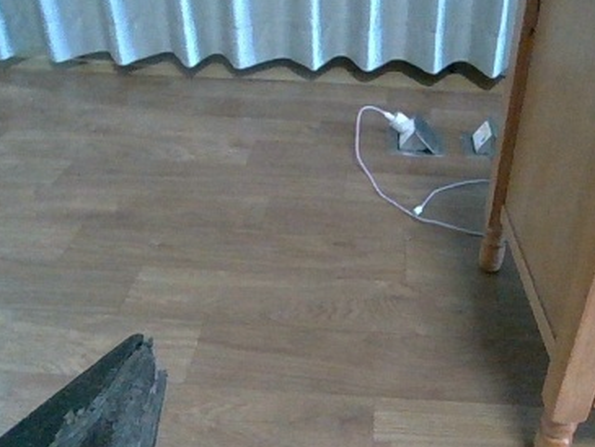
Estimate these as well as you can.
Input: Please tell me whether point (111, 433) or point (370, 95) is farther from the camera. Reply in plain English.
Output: Of point (111, 433) and point (370, 95), the camera is farther from point (370, 95).
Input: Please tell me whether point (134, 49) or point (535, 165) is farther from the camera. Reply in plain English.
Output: Of point (134, 49) and point (535, 165), the camera is farther from point (134, 49).
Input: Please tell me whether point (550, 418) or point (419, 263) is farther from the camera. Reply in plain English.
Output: Of point (550, 418) and point (419, 263), the camera is farther from point (419, 263).
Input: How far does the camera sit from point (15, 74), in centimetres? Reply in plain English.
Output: Point (15, 74) lies at roughly 177.0 cm from the camera.
